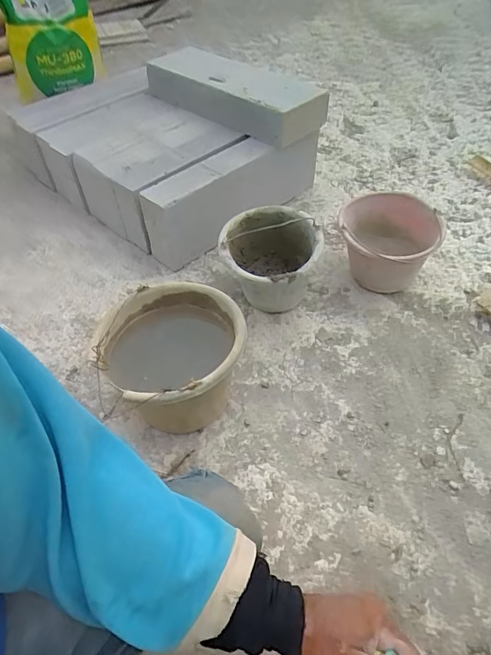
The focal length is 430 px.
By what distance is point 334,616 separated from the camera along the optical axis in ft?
1.175

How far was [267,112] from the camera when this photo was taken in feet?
3.694

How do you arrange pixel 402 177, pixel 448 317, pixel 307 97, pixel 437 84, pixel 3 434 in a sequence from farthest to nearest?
pixel 437 84, pixel 402 177, pixel 307 97, pixel 448 317, pixel 3 434

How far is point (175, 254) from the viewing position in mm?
1114

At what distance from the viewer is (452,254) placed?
1.165 m

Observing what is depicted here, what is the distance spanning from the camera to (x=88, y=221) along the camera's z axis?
4.294ft

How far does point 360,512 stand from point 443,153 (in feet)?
4.657

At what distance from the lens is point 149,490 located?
0.403 m

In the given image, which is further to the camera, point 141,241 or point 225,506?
point 141,241

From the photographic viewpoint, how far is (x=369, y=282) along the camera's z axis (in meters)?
1.064

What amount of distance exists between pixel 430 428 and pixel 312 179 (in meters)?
0.937

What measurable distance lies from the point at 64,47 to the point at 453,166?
1.347 meters

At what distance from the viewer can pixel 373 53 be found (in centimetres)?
232.4

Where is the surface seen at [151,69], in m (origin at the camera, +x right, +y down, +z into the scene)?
(-0.297, -0.820, 1.364)

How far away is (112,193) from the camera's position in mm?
1143

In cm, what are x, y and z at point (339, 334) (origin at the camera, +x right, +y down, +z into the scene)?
(21.6, 1.6, 99.0)

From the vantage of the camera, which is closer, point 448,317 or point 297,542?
point 297,542

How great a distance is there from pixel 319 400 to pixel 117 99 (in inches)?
46.10

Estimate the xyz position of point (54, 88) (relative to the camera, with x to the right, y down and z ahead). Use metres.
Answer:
(-0.647, -0.806, 1.453)

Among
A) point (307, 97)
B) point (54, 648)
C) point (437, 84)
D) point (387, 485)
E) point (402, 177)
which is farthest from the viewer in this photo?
point (437, 84)

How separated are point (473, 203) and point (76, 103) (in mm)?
1322

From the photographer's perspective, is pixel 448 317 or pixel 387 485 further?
pixel 448 317

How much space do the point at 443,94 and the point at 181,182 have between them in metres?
1.796
